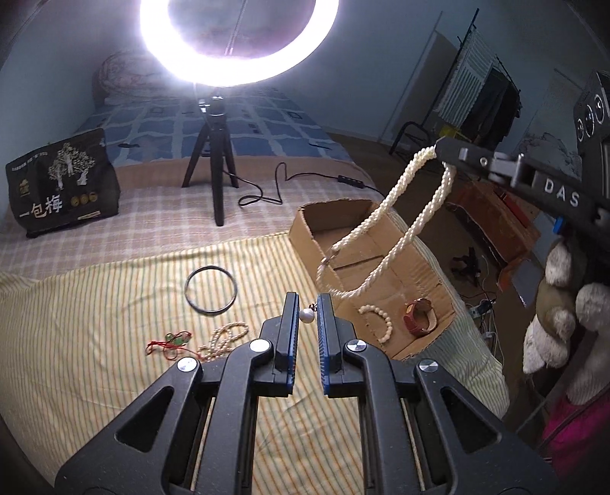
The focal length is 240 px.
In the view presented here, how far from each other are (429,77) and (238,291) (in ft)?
7.72

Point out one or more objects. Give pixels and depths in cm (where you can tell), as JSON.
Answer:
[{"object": "red-cord charm", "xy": [172, 343]}, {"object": "pearl bracelet", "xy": [381, 318]}, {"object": "black snack bag", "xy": [63, 183]}, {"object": "loose pearl strand", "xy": [225, 337]}, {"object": "cardboard box", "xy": [301, 232], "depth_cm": 33.0}, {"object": "tripod", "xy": [215, 152], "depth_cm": 31.5}]

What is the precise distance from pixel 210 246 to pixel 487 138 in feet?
8.56

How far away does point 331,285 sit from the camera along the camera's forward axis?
0.939 feet

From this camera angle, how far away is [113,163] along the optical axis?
389mm

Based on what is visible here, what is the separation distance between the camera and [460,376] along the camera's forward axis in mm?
276

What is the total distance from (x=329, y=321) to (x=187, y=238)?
0.30 metres

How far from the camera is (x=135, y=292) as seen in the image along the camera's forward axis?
236 mm

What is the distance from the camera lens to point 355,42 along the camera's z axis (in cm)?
119.5

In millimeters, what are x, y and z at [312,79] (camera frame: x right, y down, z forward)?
(45, -1132, 1373)

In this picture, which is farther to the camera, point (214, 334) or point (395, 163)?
point (395, 163)

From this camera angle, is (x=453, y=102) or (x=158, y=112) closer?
(x=158, y=112)

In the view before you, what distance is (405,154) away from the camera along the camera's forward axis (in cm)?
194.8

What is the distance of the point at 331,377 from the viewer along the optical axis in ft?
0.21

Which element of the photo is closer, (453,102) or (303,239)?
(303,239)

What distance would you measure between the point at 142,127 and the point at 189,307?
2.038ft

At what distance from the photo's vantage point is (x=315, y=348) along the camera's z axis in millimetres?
267

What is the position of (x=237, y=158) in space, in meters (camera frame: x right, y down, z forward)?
(-0.158, -0.188, 0.503)
